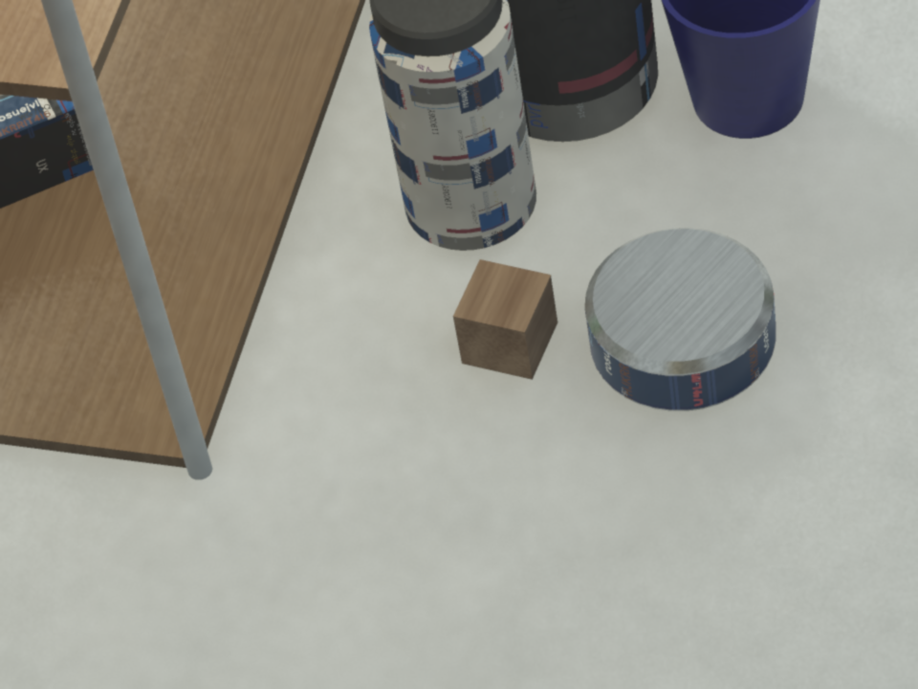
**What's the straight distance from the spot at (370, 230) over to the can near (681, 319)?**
Approx. 0.6 ft.

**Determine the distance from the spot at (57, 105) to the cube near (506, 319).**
Approx. 0.8 ft.

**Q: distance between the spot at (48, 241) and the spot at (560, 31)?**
Approx. 0.9 ft.

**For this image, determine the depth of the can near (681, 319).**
Approx. 4.6 ft.

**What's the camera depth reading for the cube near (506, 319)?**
Approx. 4.6 ft.

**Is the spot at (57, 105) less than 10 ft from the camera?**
Yes.

